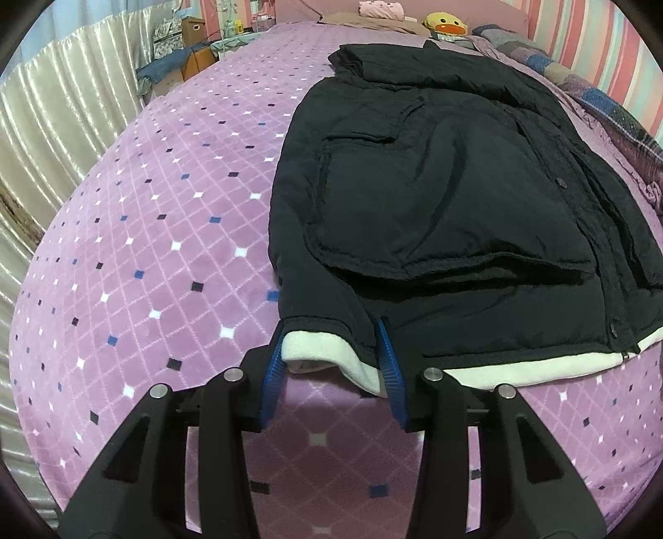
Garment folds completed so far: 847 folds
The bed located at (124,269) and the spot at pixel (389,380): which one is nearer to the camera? The spot at pixel (389,380).
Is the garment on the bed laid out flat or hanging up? Laid out flat
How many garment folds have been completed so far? 847 folds
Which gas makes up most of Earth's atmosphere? Nitrogen
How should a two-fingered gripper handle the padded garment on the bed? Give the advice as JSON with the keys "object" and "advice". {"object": "padded garment", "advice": "Pinch the fabric edge firmly but gently, lift slowly, and avoid catching the bedding underneath."}
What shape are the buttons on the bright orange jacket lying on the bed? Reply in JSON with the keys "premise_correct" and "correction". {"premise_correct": false, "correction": "The jacket on the bed is black, not bright orange."}
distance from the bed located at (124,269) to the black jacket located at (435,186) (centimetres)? 22.2 centimetres.
